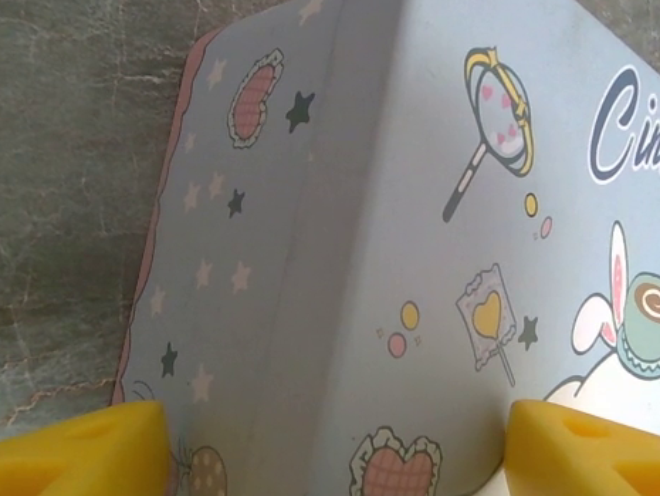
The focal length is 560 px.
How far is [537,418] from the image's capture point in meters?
0.084

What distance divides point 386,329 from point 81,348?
79 millimetres

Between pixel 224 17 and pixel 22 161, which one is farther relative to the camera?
pixel 224 17

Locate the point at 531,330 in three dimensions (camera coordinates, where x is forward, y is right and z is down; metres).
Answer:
(0.094, 0.034, 0.014)

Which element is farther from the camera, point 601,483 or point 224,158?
point 224,158

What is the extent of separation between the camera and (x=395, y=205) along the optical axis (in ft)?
0.235

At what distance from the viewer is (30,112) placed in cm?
10.9

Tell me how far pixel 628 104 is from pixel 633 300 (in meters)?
0.041

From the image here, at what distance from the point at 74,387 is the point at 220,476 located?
0.054 m

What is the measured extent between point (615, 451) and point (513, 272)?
0.093 feet

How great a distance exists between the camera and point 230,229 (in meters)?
0.095

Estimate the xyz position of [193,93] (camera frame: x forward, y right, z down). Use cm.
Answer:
(11.9, -3.0, -3.4)

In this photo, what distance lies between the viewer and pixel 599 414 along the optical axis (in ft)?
0.373

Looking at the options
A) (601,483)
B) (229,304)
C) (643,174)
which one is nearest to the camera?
(601,483)

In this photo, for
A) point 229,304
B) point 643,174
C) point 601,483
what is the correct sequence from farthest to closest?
1. point 643,174
2. point 229,304
3. point 601,483

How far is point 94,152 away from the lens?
0.117 m

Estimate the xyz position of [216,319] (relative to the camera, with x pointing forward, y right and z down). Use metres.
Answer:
(0.093, -0.019, 0.012)

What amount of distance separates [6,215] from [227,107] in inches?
1.94

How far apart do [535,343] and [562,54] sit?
0.048 metres

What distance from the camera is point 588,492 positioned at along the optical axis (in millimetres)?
67

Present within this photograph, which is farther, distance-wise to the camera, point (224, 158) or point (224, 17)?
point (224, 17)

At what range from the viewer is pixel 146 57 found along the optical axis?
12.2cm

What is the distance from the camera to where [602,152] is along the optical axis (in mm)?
101
